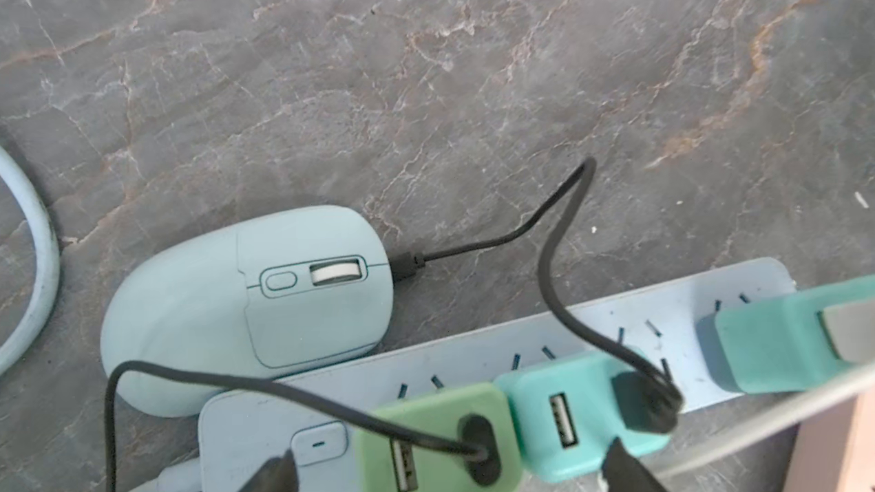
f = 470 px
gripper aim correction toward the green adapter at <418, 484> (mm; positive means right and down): -7, +18
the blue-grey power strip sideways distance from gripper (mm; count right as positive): -65
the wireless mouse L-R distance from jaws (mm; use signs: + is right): -63
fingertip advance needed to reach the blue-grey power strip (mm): 46
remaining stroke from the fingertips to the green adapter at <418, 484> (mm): 11
